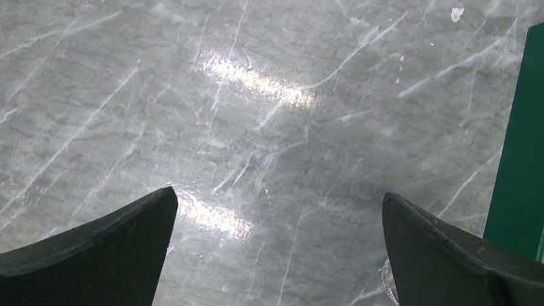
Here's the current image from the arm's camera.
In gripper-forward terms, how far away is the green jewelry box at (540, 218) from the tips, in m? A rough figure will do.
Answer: about 0.03m
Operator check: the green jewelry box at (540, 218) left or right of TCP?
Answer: right
